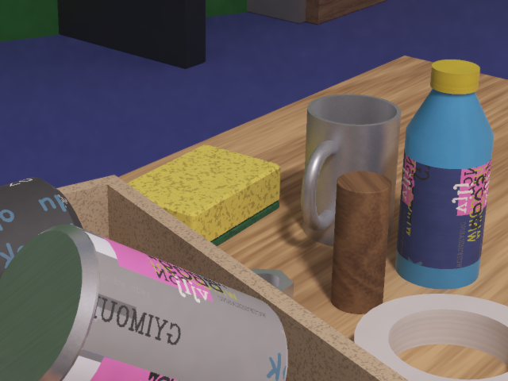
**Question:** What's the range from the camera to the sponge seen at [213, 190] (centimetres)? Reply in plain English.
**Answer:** Somewhere near 82.5 cm.

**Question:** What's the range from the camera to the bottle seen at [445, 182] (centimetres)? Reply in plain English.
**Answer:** Somewhere near 74.4 cm.

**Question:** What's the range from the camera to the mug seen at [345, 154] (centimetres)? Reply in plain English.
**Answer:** Somewhere near 79.9 cm.

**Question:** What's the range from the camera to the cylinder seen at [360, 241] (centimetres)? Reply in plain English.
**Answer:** Somewhere near 72.1 cm.

